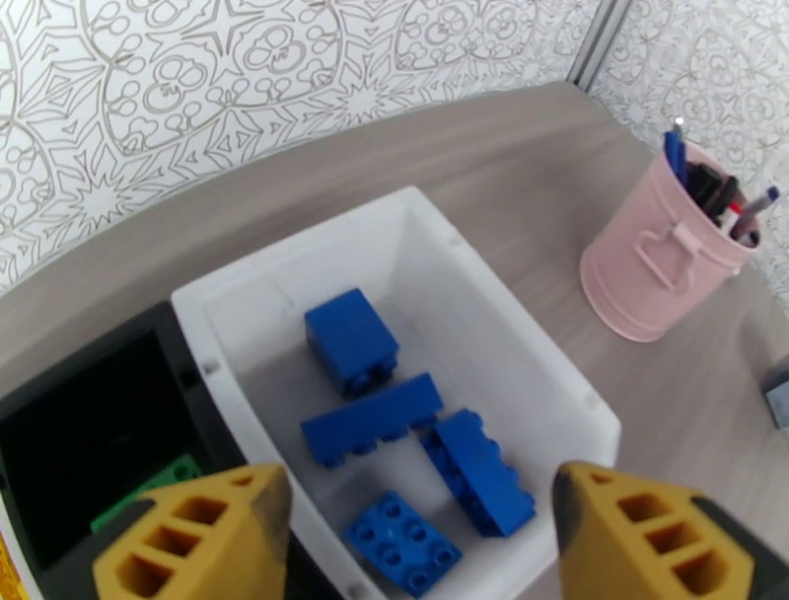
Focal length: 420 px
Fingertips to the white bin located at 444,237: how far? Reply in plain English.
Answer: About 11.3 cm from the white bin located at 444,237.
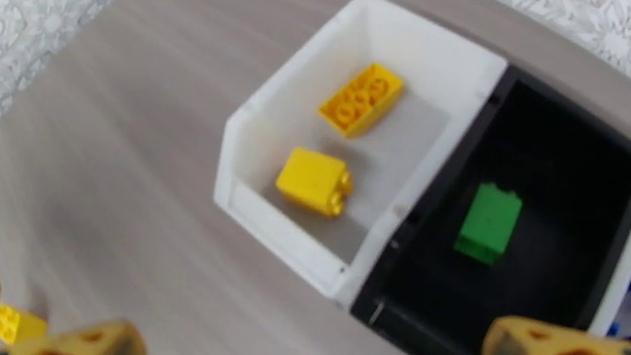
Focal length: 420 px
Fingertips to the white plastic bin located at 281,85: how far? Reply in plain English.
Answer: About 19.9 cm from the white plastic bin.
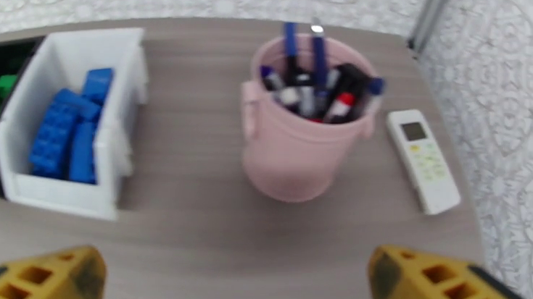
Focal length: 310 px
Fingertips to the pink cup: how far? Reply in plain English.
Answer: About 12.6 cm from the pink cup.
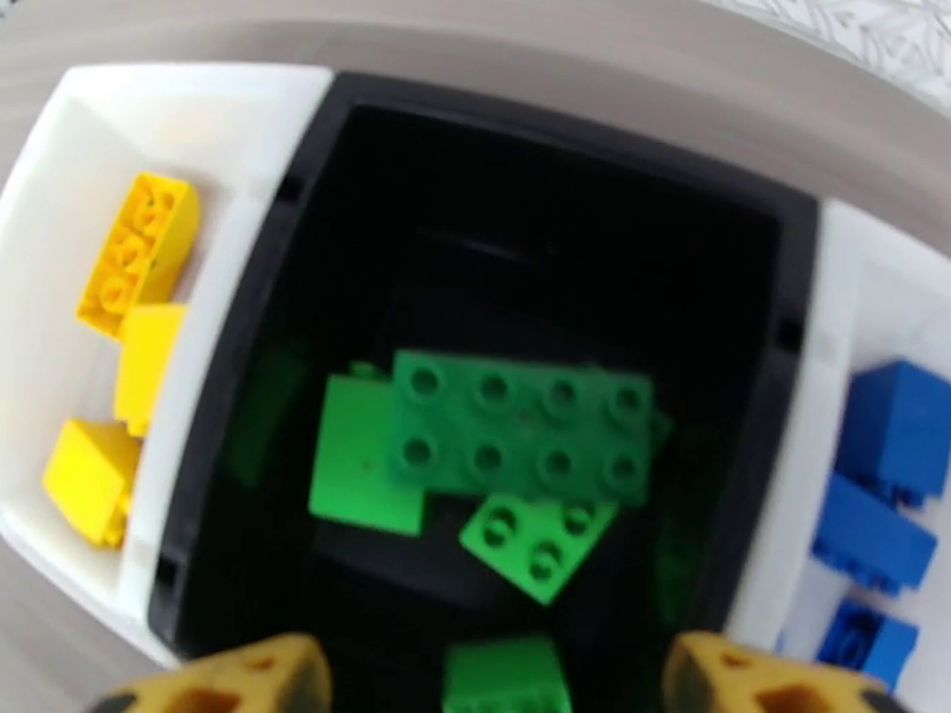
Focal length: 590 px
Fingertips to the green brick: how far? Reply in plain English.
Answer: About 4.9 cm from the green brick.
